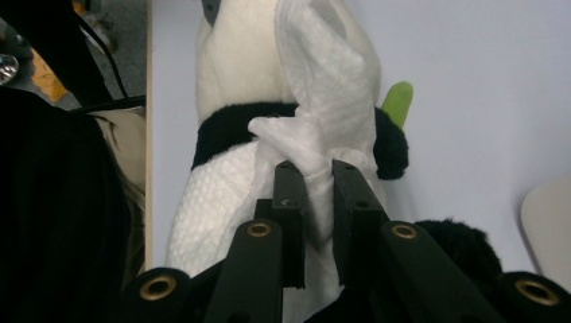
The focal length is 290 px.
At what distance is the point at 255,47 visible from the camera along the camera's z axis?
0.159 meters

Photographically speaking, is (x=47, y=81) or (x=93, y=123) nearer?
(x=93, y=123)

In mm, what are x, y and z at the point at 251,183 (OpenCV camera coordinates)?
(-14, 9, 121)

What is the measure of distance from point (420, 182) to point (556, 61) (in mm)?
208

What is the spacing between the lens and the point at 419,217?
24.2 centimetres

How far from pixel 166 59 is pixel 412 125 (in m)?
0.252

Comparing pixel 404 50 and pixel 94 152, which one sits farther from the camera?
pixel 94 152

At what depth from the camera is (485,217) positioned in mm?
242

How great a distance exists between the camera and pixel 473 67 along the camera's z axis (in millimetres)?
297

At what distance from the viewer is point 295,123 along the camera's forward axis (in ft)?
0.374

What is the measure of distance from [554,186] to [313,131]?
0.747ft

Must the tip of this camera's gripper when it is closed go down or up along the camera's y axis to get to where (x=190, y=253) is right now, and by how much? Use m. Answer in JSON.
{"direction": "down", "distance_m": 0.027}

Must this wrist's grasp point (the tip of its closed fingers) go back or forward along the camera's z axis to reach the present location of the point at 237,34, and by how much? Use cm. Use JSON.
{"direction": "forward", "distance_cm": 5.0}

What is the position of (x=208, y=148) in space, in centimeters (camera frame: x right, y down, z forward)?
(-3.8, -0.6, 14.4)

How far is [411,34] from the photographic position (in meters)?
0.312

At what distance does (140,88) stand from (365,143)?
1.130 metres

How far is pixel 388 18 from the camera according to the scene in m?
0.320

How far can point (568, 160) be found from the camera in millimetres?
260

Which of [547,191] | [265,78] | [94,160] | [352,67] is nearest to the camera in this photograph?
[352,67]

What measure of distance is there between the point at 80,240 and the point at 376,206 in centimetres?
32.4

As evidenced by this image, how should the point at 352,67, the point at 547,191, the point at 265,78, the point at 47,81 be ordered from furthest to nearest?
the point at 47,81, the point at 547,191, the point at 265,78, the point at 352,67

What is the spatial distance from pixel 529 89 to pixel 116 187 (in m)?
0.452

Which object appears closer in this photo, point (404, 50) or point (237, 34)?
point (237, 34)

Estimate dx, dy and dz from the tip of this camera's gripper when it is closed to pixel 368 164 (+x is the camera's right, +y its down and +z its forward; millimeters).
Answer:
(27, -5, 14)

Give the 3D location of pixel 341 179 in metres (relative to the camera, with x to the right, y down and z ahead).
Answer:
(0.017, 0.006, 0.091)

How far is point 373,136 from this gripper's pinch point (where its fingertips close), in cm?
3.6

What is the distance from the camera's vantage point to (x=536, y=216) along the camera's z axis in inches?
8.76
